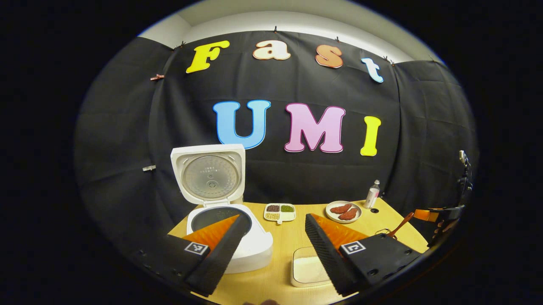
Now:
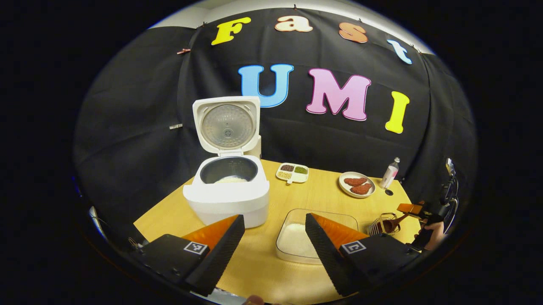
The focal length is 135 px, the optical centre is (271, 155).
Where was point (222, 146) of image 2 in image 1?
[207, 198]
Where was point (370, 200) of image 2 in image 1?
[359, 222]
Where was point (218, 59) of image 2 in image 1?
[192, 91]
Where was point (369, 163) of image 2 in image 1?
[350, 189]
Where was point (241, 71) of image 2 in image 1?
[216, 108]
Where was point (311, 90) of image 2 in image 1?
[288, 128]
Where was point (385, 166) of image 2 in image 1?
[366, 189]
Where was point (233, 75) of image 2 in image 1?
[208, 112]
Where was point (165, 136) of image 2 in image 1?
[138, 179]
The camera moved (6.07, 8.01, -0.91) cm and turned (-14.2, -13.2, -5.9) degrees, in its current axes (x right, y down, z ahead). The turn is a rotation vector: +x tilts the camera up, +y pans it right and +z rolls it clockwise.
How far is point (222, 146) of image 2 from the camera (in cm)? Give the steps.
In image 1: (207, 198)
Lens distortion: too large to triangulate
Estimated depth ≈ 53.1 cm
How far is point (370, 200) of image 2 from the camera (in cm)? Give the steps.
In image 1: (359, 222)
Lens distortion: too large to triangulate
Estimated depth ≈ 49.1 cm
